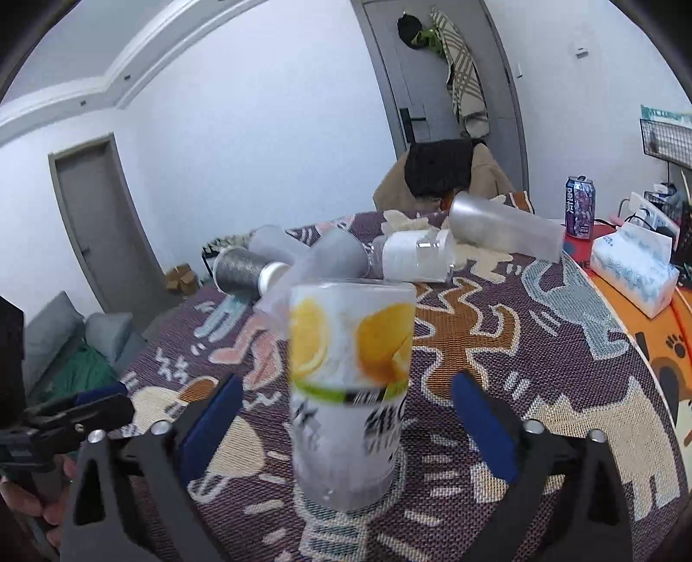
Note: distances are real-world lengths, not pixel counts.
[INFO] range point column 472, row 425 to point column 557, row 380: 15.4 centimeters.
[INFO] point column 220, row 176 camera distance: 176.7 centimeters.
[INFO] foreground pick, point column 427, row 467 vs point column 472, row 425: Point column 472, row 425.
[INFO] point column 499, row 413 or point column 294, row 221 nearer camera: Point column 499, row 413.
[INFO] point column 557, row 380 distance from lens: 16.4 centimeters.
[INFO] range to point column 502, row 100: 110.9 centimeters.
[INFO] distance point column 220, row 176 to point column 499, row 413: 221.7 centimeters.
